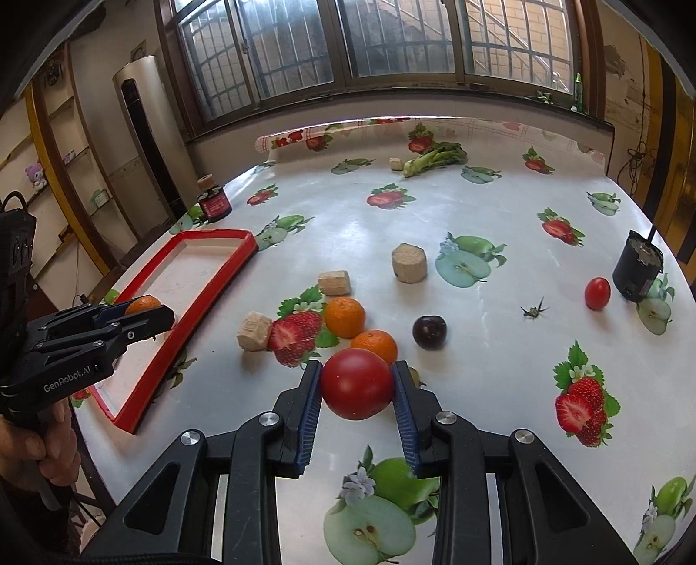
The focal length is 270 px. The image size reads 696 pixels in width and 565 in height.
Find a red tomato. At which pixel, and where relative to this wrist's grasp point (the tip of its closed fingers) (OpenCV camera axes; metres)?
(357,383), offset (0.000, -0.002, -0.023)

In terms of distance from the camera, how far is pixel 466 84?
878mm

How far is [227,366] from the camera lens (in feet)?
0.751

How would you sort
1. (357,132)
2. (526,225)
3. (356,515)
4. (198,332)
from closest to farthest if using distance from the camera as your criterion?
1. (356,515)
2. (198,332)
3. (526,225)
4. (357,132)

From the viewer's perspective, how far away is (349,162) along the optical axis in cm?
54.0

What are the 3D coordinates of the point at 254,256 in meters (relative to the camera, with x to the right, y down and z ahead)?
(-0.136, -0.058, 0.343)

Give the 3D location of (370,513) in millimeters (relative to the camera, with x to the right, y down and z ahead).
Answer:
(10, 138, 132)

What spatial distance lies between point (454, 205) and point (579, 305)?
0.726 ft

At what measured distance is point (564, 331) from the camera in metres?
0.190

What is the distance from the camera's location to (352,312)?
8.58 inches

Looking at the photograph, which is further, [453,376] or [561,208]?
[561,208]

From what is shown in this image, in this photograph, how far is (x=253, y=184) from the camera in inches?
22.18

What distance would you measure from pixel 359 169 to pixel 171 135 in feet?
5.990

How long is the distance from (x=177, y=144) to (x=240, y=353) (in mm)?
2058

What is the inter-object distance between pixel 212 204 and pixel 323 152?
0.313 m

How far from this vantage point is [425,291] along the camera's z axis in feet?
0.824

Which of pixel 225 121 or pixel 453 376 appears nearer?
pixel 453 376

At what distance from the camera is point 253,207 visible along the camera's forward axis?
46.2 centimetres

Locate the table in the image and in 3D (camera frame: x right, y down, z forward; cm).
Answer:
(500, 347), at (12.0, 4.0, 19.7)
